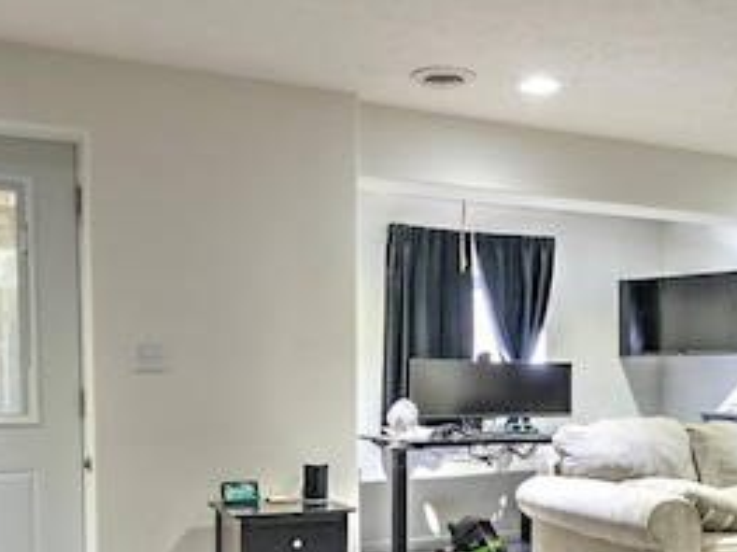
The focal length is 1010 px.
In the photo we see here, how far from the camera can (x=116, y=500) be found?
3.91 meters

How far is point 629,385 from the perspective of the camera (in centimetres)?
751

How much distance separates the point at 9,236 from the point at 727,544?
3123mm

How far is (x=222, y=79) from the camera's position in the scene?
4230 millimetres

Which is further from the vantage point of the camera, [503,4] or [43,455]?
[43,455]

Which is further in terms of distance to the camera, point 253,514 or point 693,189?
point 693,189

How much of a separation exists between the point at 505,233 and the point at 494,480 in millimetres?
1720

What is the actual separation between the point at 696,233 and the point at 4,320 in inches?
202

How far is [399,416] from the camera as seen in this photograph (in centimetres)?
609

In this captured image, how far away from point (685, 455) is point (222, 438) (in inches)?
86.3

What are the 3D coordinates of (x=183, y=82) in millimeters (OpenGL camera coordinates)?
(-720, 739, -4169)

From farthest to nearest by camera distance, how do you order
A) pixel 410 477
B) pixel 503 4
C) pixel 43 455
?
pixel 410 477, pixel 43 455, pixel 503 4

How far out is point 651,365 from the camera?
7616mm

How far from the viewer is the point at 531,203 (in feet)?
17.1

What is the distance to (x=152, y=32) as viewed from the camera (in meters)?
3.74

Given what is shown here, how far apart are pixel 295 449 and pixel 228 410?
0.34 meters

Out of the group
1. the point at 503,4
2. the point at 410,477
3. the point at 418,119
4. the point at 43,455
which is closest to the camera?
the point at 503,4

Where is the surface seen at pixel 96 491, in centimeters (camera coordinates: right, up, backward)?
(-105, -84, -389)

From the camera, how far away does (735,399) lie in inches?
273

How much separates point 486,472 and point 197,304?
316 cm

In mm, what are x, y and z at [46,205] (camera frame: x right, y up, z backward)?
(-1255, 255, -4107)

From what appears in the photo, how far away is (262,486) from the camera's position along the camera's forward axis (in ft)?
13.7

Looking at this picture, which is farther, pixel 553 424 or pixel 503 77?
pixel 553 424
